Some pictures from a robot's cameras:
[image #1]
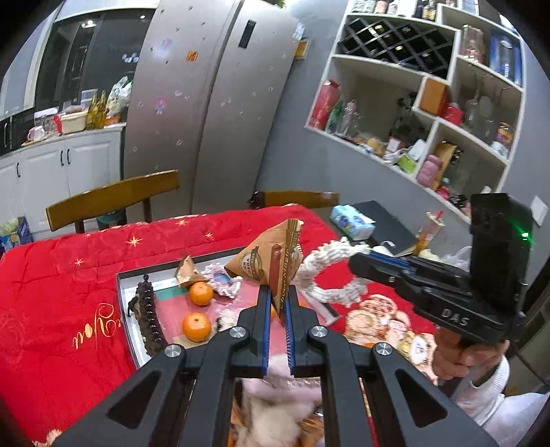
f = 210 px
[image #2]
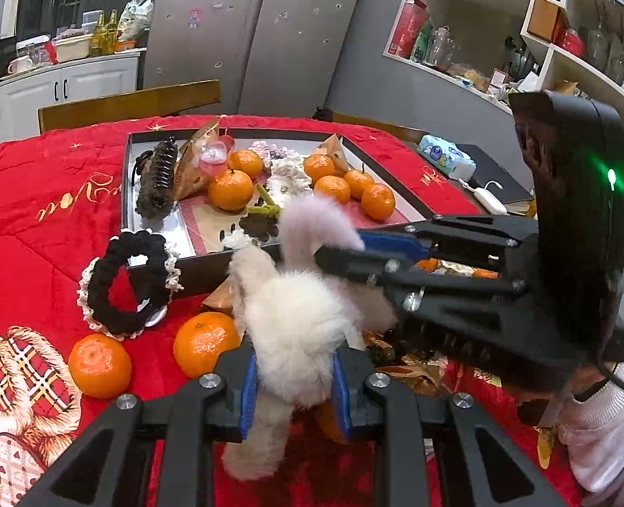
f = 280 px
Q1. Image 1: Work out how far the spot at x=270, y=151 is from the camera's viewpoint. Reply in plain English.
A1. It's 138.7 centimetres away.

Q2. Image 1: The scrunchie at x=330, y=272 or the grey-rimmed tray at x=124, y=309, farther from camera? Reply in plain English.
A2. Looks like the scrunchie.

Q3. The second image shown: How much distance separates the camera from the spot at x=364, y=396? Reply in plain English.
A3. Approximately 7.8 centimetres.

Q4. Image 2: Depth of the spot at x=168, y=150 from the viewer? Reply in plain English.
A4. Its depth is about 25.9 centimetres.

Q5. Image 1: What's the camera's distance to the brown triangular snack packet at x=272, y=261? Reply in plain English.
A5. Maybe 11.1 centimetres.

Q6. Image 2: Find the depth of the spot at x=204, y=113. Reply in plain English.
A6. 106.5 centimetres from the camera.

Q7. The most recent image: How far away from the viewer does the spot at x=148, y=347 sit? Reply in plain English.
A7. Somewhere near 14.7 centimetres.

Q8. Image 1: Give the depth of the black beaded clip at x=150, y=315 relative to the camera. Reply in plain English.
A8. About 23.7 centimetres from the camera.

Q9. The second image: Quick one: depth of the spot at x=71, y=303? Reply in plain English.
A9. Its depth is about 14.2 centimetres.

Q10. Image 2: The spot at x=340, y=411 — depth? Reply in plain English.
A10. About 7.7 centimetres from the camera.

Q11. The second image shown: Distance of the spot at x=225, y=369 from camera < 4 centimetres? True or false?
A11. false

